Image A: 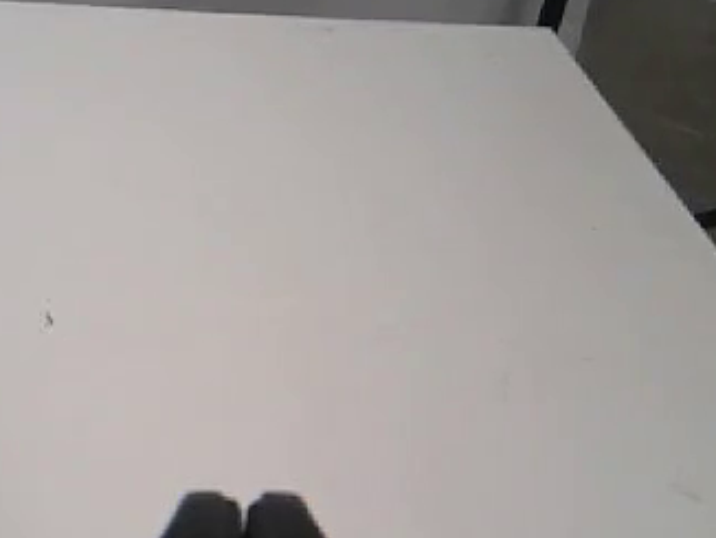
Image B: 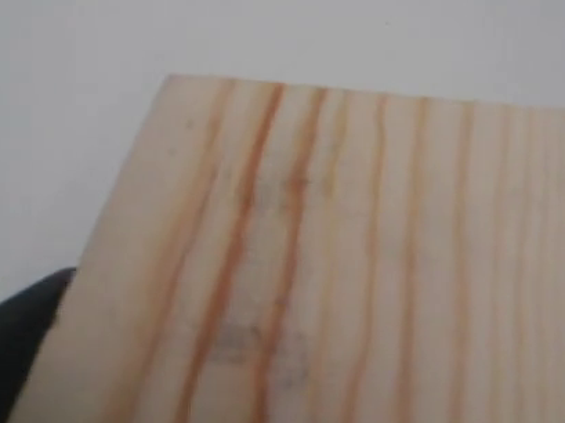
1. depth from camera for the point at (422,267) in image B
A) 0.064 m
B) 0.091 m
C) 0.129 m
B) 0.091 m
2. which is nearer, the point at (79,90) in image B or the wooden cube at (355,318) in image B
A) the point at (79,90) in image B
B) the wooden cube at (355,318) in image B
B) the wooden cube at (355,318) in image B
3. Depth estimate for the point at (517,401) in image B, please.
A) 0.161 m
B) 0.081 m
B) 0.081 m
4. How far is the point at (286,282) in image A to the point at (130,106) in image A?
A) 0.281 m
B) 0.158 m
B) 0.158 m
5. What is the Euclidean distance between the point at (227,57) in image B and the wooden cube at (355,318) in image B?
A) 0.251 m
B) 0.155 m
B) 0.155 m
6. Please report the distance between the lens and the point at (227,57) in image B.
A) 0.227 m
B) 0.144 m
A) 0.227 m
